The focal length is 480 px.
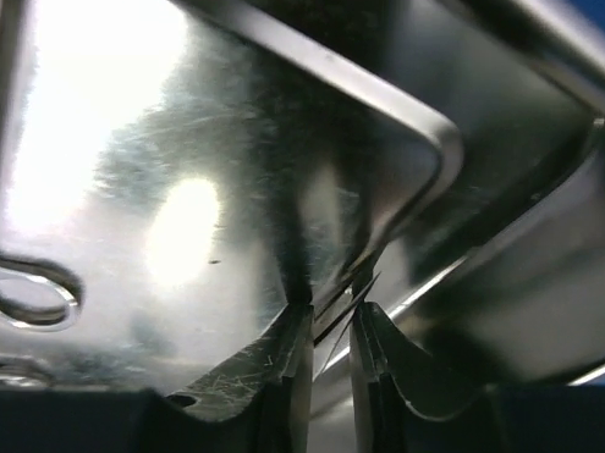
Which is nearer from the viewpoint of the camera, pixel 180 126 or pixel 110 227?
pixel 180 126

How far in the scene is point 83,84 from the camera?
9.4 centimetres

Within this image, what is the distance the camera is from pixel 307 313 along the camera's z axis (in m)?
0.127

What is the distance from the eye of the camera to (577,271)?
111mm

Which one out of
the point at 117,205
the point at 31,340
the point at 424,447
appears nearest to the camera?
the point at 424,447

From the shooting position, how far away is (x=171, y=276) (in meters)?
0.133

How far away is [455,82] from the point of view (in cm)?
9.2

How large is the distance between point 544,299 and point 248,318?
0.272 feet

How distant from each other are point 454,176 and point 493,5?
1.47 inches

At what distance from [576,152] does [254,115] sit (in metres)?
0.070

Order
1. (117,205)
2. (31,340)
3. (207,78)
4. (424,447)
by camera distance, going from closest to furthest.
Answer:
(424,447) < (207,78) < (117,205) < (31,340)

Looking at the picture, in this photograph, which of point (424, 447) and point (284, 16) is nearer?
point (424, 447)

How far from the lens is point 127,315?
0.477 ft

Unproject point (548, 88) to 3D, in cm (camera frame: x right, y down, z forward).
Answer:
(4.8, -2.7, 9.2)

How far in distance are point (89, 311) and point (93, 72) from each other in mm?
79

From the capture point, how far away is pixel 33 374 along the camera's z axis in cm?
16.9

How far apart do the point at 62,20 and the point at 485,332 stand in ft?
0.394

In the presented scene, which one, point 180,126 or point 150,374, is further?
point 150,374

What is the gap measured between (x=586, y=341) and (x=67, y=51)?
0.131 meters

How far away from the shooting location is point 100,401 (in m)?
0.033

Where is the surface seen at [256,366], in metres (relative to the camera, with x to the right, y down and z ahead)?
(-0.009, 0.026, 0.089)

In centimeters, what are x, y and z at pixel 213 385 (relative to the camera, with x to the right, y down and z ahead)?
(-1.5, 2.7, 8.0)

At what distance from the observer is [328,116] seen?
0.098 m
